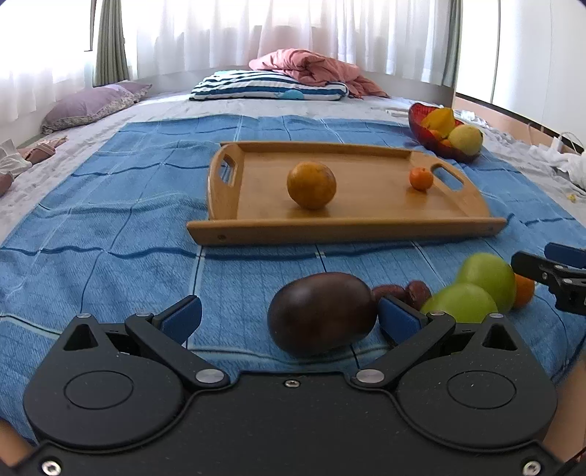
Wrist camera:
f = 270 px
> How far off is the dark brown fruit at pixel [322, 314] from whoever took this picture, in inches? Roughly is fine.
Approx. 5 inches.
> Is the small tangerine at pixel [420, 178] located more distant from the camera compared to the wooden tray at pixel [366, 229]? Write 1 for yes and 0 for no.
1
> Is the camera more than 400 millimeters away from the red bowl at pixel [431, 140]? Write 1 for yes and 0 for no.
1
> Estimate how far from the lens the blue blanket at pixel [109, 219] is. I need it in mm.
Approx. 281 millimeters.
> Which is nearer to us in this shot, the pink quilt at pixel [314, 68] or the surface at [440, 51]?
The pink quilt at pixel [314, 68].
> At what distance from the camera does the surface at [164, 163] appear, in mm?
Approx. 400 millimeters.
